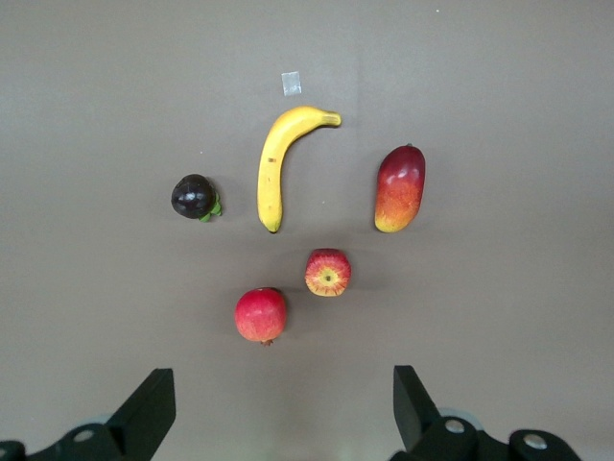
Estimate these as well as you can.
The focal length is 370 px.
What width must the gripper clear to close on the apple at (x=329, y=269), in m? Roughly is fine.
0.06 metres

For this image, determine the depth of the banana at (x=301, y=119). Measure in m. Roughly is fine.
0.50 metres

